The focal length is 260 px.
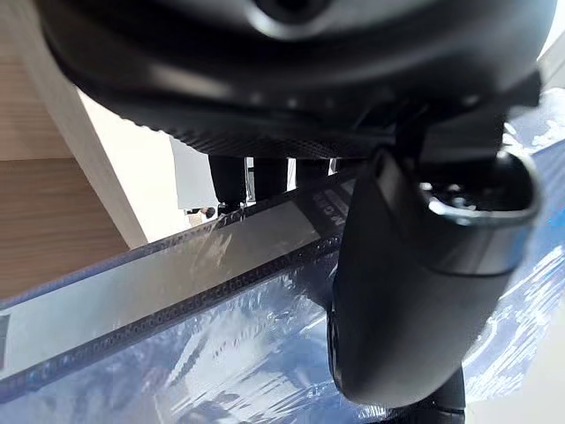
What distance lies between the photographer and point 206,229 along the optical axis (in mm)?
88

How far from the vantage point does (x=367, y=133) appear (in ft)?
0.172

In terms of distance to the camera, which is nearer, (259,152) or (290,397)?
(259,152)

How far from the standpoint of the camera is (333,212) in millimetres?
87

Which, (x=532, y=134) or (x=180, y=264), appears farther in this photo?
(x=532, y=134)

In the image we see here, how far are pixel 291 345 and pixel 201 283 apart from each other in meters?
0.037

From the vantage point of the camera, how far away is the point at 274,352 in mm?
89

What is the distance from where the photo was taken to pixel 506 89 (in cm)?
4.0

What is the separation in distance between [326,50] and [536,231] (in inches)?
4.49

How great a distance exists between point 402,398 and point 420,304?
0.103 feet

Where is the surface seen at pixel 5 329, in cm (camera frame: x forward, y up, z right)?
(7.5, -3.0, -8.5)

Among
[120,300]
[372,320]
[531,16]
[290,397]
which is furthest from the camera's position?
[290,397]

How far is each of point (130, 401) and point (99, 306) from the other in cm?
3.2

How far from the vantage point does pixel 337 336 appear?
6.9cm

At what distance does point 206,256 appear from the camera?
0.082 meters

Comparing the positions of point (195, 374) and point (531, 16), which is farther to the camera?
point (195, 374)

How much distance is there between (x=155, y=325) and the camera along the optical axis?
74 millimetres

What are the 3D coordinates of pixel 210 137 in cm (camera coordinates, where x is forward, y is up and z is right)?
(6.1, 2.0, -1.9)

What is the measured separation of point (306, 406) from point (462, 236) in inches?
4.21

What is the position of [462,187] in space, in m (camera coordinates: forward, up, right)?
(0.046, 0.007, 0.029)

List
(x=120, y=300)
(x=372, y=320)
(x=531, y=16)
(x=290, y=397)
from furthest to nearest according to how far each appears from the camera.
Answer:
(x=290, y=397) → (x=120, y=300) → (x=372, y=320) → (x=531, y=16)

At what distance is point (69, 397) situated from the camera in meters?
0.074
